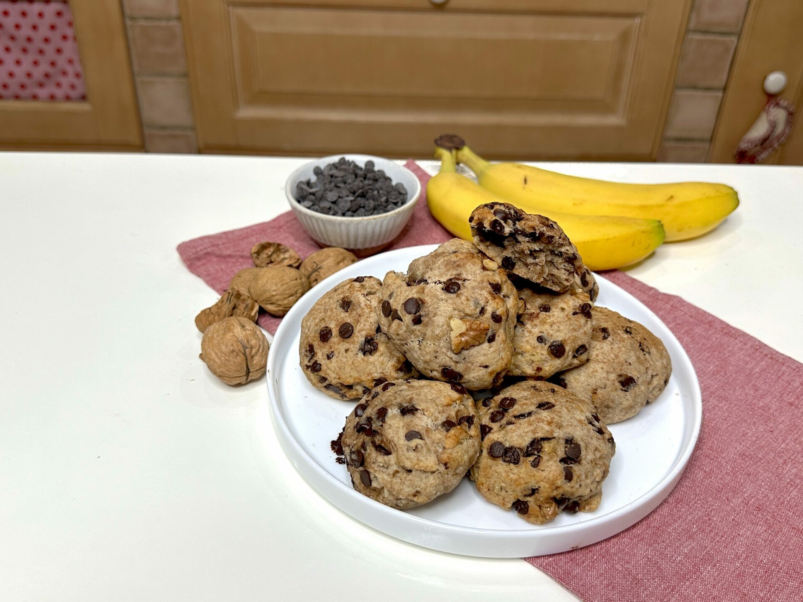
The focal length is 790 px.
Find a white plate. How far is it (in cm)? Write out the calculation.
Position in the image: (463, 506)
Edge pixels: (274, 422), (682, 467)
Size in the image = √((682 − 274)² + (467 − 422)²) = 410 px
Physical size ≈ 20.7 cm
Depth = focal length × physical size / size in the image = 790 × 20.7 / 410 = 39.9 cm
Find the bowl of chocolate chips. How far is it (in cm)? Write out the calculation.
Position in the image: (353, 199)
Edge pixels: (288, 197), (416, 202)
Size in the image = √((416 − 288)² + (202 − 197)²) = 128 px
Physical size ≈ 9.0 cm
Depth = focal length × physical size / size in the image = 790 × 9.0 / 128 = 55.5 cm
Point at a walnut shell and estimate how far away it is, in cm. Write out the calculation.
Position in the image: (235, 350)
Edge pixels: (206, 328), (264, 373)
Size in the image = √((264 − 206)² + (373 − 328)²) = 73 px
Physical size ≈ 4.2 cm
Depth = focal length × physical size / size in the image = 790 × 4.2 / 73 = 45.5 cm
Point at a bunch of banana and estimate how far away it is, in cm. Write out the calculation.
Position in the image: (580, 204)
Edge pixels: (430, 182), (717, 225)
Size in the image = √((717 − 430)² + (225 − 182)²) = 290 px
Physical size ≈ 21.3 cm
Depth = focal length × physical size / size in the image = 790 × 21.3 / 290 = 58.0 cm
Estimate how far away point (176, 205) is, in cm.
61.4
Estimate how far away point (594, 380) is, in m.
0.416
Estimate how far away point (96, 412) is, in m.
0.437
